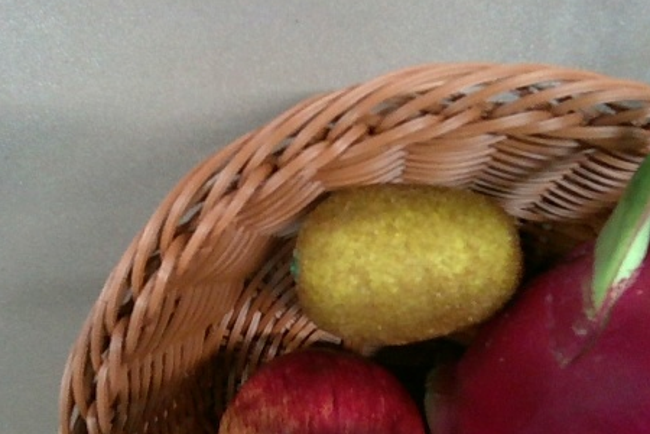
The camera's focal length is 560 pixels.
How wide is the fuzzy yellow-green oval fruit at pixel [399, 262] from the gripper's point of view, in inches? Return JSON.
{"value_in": 1.7}

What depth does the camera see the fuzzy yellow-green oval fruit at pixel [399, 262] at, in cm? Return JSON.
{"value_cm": 14.4}

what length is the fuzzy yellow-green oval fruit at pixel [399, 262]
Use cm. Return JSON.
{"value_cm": 6.3}

